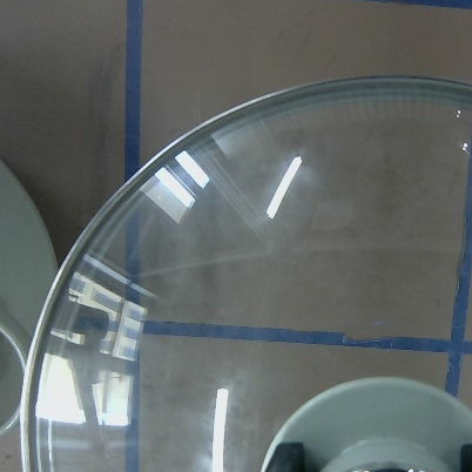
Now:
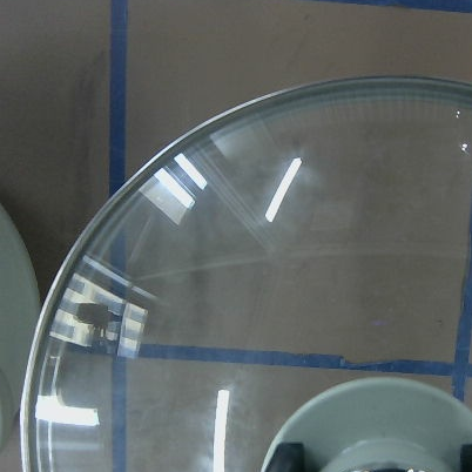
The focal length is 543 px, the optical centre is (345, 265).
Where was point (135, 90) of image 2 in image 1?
[149, 80]
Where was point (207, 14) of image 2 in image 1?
[217, 9]
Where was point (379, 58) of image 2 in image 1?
[380, 50]
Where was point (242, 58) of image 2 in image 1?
[250, 50]
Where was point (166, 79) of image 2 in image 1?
[178, 69]
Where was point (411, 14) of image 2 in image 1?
[410, 10]
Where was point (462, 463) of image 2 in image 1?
on the gripper
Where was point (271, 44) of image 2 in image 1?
[278, 37]
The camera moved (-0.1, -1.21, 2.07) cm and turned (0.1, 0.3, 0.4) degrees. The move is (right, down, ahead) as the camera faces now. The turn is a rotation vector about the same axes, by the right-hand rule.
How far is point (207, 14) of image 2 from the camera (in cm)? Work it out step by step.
Match in image 1: (217, 9)
Lens distortion: small
Without the rotation = (217, 9) rotated by (-0.1, -0.3, -0.4) degrees = (212, 11)
Disparity in x = 212 − 207 = 5 px, too small to triangulate
Depth ≈ 33.5 cm
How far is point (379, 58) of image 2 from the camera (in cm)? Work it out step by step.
Match in image 1: (380, 50)
Lens distortion: small
Without the rotation = (380, 50) rotated by (-0.1, -0.3, -0.4) degrees = (376, 51)
Disparity in y = 51 − 58 = -7 px, too small to triangulate
Depth ≈ 34.3 cm
